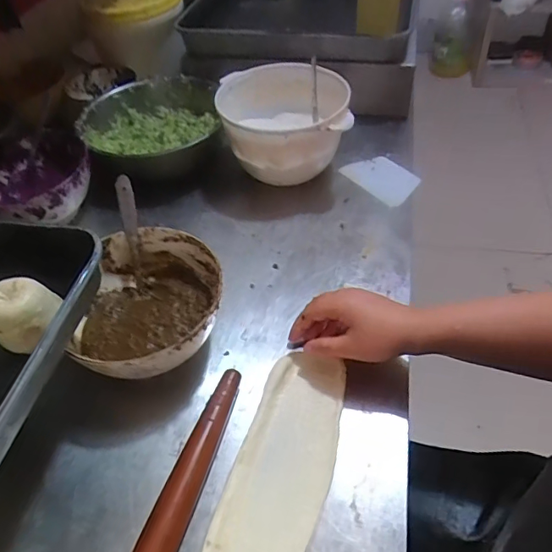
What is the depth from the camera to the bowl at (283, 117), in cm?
70.0
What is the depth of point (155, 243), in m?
0.484
